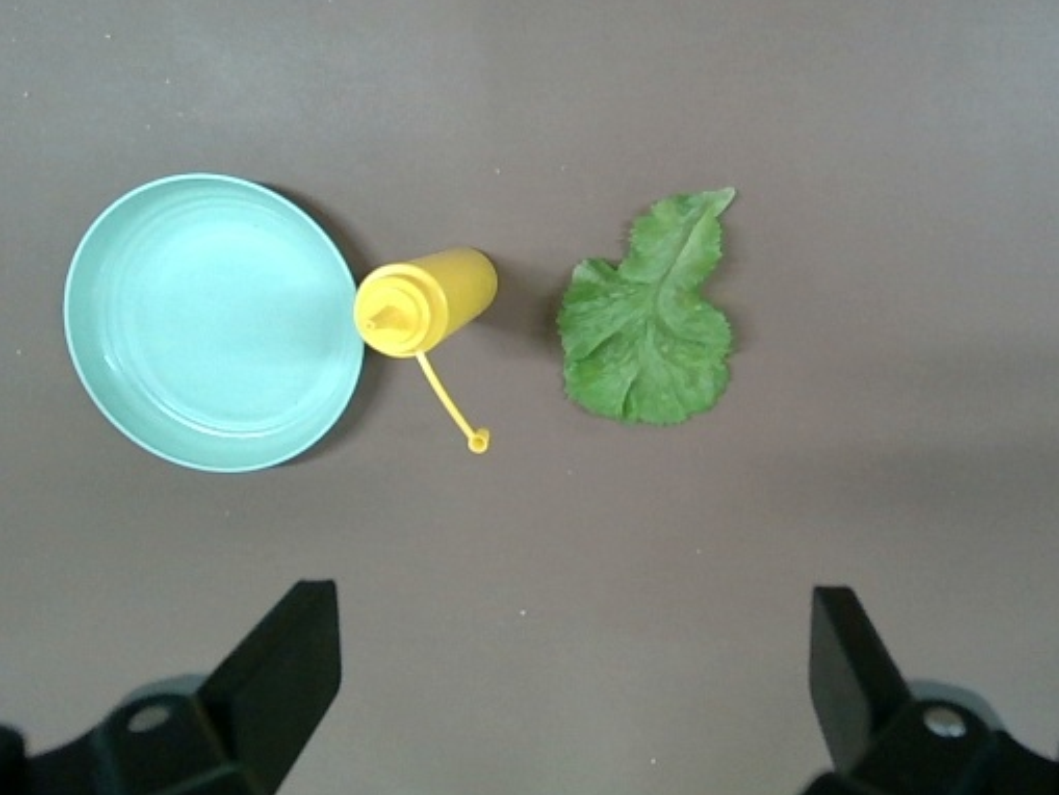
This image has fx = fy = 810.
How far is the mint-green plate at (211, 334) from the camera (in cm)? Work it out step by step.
Physical span ≈ 19.7 cm
Edges: (214, 175), (214, 471)
Span in the image = 471 - 175 = 296 px
Depth = focal length * physical span / span in the image = 810 * 19.7 / 296 = 53.9 cm
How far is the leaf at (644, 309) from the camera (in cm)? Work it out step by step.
Physical span ≈ 13.9 cm
Edges: (643, 421), (646, 215)
Span in the image = sqrt((646 - 643)^2 + (421 - 215)^2) = 206 px
Depth = focal length * physical span / span in the image = 810 * 13.9 / 206 = 54.7 cm
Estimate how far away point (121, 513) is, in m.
0.575
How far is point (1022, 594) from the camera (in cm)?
56.6
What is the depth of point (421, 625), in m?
0.584
